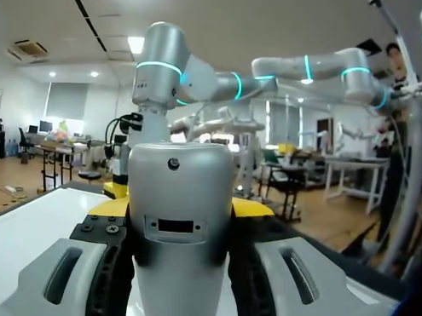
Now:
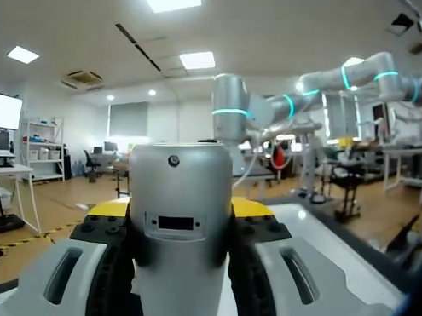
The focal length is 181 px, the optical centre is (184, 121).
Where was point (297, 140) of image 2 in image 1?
[235, 141]
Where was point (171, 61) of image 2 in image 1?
[119, 43]
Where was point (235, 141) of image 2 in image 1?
[162, 107]
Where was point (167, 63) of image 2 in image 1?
[114, 44]
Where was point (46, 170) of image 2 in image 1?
out of view
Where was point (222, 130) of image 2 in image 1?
[146, 89]
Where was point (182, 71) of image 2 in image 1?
[128, 54]
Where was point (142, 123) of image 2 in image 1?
[80, 106]
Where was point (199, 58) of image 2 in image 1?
hidden
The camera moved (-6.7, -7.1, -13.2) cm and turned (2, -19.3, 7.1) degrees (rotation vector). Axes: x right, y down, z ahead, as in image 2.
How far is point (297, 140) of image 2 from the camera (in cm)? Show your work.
Match in image 1: (235, 141)
Lens distortion: too large to triangulate
Estimated depth ≈ 483.7 cm
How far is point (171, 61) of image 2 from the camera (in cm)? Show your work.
Match in image 1: (119, 43)
Lens distortion: too large to triangulate
Estimated depth ≈ 342.4 cm
